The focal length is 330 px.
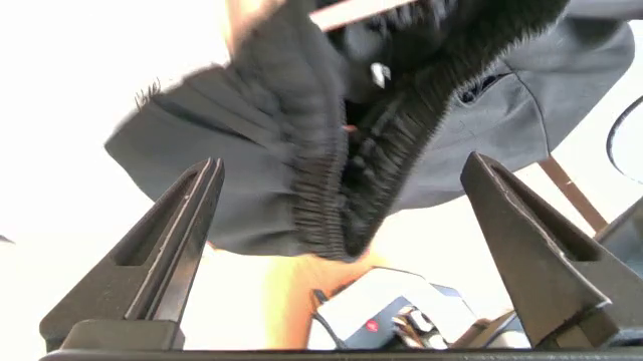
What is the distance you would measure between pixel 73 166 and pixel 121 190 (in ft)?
0.29

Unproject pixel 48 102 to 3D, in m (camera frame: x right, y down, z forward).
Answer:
(-0.278, -0.081, 0.333)

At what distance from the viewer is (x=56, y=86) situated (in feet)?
1.10

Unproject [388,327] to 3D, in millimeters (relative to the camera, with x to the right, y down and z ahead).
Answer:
(218, 457, 1014)

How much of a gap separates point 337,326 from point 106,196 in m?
0.77

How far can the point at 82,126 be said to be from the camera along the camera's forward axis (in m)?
0.39

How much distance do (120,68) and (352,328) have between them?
2.974 ft

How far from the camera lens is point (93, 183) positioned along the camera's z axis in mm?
440

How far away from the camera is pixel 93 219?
0.47 meters

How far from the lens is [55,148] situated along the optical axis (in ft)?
1.20

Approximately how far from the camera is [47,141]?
354mm

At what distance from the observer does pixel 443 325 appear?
1.01m

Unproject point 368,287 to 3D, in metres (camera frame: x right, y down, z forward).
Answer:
(0.161, 0.343, 1.050)

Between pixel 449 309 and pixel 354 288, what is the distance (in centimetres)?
31.5

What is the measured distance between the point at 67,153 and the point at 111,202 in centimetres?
11.0

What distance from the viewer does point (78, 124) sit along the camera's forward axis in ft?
1.25

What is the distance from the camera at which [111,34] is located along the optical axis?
0.39 metres
